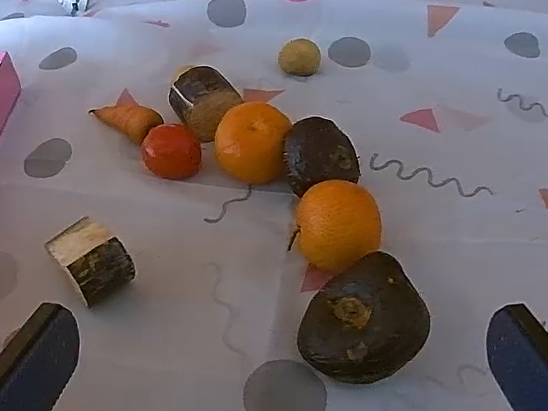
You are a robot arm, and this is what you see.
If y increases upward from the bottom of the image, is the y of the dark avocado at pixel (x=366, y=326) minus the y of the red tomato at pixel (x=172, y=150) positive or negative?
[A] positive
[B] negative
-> B
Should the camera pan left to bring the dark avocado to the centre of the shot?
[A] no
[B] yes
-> A
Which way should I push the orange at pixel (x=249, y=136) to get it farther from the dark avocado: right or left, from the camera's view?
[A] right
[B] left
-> B
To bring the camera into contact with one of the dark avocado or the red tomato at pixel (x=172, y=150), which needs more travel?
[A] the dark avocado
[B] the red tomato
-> B
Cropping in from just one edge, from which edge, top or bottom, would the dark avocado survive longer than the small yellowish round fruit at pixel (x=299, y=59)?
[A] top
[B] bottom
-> A
